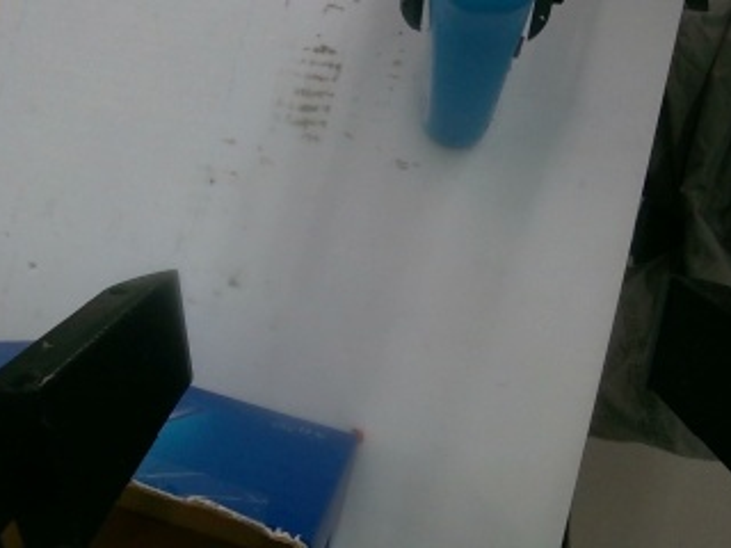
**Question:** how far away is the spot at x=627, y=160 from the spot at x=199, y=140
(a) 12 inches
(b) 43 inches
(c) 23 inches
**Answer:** (a)

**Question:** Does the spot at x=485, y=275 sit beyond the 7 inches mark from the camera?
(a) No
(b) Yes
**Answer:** (b)

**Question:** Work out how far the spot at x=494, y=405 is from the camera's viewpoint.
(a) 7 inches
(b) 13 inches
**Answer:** (b)

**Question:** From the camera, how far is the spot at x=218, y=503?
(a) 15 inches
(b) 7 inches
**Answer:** (b)

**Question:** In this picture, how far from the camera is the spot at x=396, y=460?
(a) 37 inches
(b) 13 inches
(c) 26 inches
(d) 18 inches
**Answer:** (b)

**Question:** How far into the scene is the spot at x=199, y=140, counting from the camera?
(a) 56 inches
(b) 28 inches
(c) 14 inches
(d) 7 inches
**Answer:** (c)

